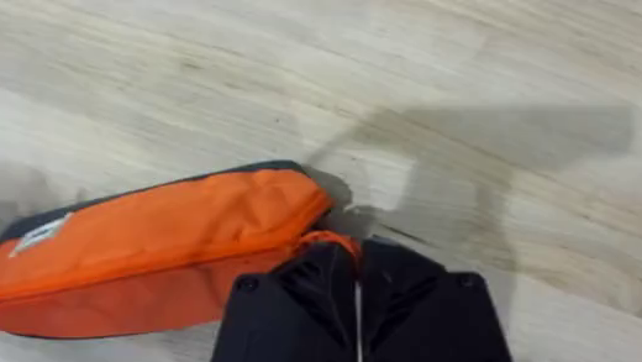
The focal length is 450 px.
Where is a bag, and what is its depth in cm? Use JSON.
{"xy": [142, 248], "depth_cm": 21.9}
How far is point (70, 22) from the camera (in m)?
0.295
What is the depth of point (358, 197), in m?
0.288
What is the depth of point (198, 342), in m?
0.307
